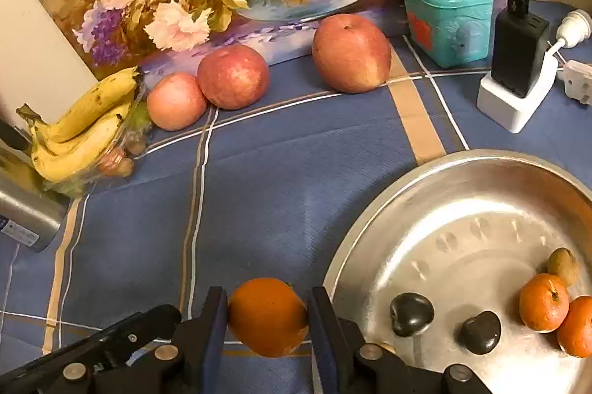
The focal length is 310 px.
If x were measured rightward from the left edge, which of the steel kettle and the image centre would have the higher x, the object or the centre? the centre
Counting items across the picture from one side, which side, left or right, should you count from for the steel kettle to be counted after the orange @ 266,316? right
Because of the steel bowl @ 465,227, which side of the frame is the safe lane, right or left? left
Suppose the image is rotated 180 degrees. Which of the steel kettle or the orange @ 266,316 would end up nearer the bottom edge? the steel kettle
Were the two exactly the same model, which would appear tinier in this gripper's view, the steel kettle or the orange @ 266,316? the steel kettle
